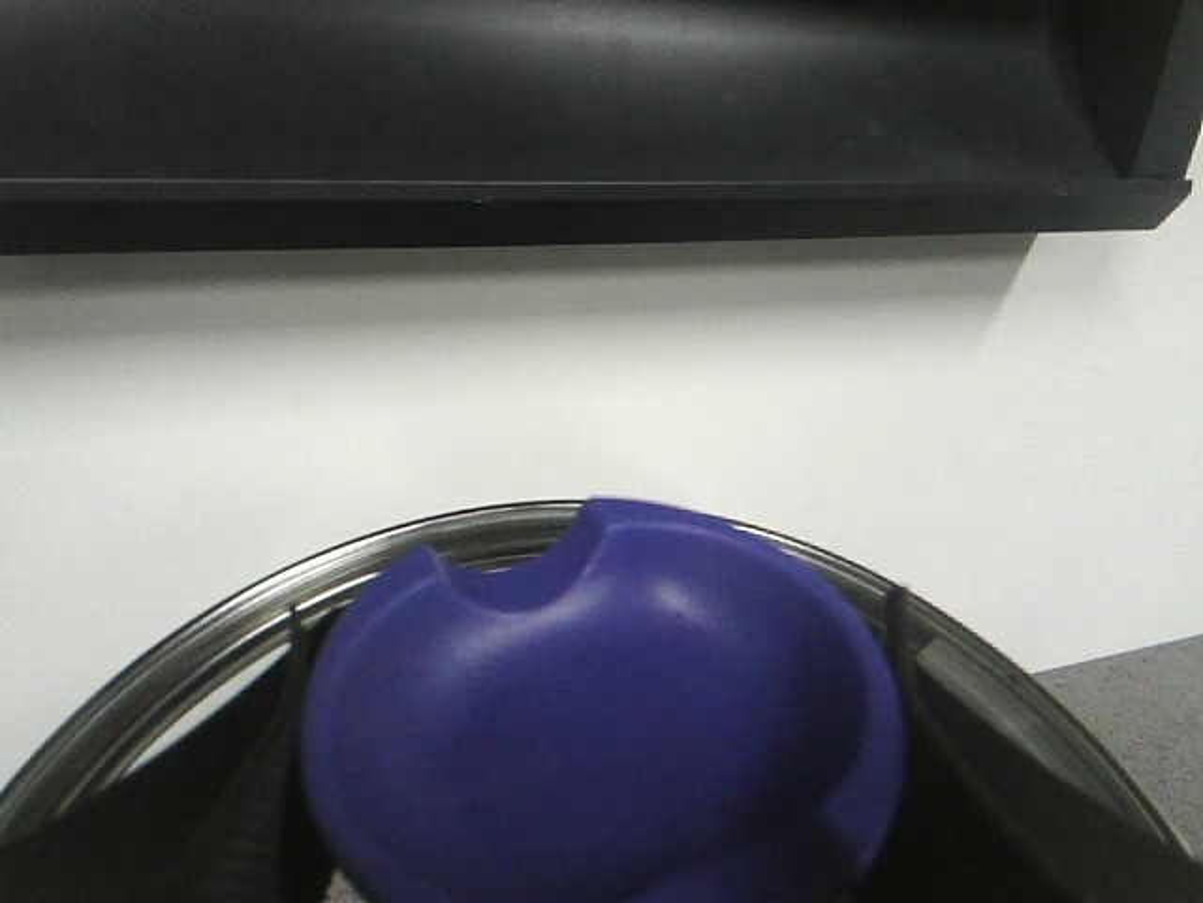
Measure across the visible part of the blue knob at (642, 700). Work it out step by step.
True size ≈ 5.3 cm
Edge pixels: (307, 700), (899, 700)
Size in the image = 899 - 307 = 592 px
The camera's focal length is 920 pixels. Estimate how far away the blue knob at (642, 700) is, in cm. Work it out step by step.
Distance from the camera = focal length * true size / size in the image = 920 * 5.3 / 592 = 8.2 cm
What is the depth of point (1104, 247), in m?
0.500
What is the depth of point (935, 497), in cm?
52.1
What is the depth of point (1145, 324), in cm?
52.3
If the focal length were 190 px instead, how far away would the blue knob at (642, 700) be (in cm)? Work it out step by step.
Distance from the camera = focal length * true size / size in the image = 190 * 5.3 / 592 = 1.7 cm
